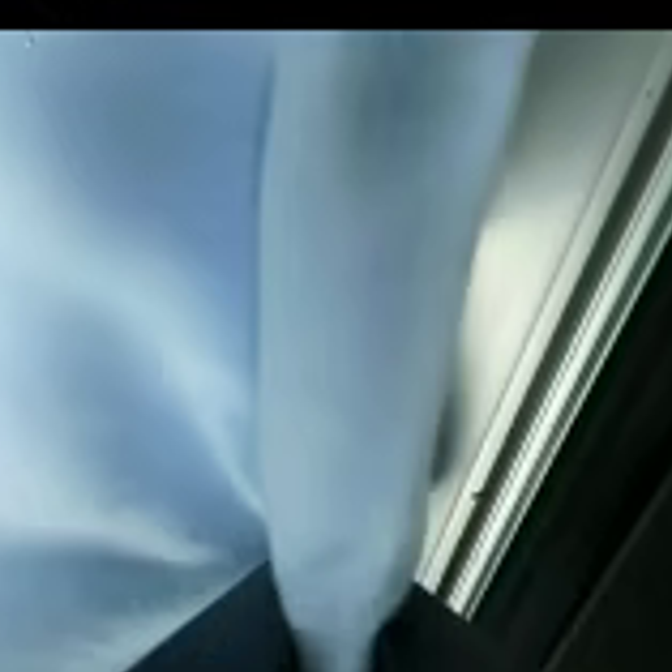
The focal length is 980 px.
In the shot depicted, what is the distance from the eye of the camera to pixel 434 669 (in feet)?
0.348

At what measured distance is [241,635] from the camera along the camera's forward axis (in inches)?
4.62

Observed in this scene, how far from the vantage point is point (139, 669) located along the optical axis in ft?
0.323

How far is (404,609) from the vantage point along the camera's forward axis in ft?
0.412

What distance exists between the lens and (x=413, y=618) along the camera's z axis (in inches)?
4.78

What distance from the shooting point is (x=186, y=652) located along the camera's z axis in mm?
110
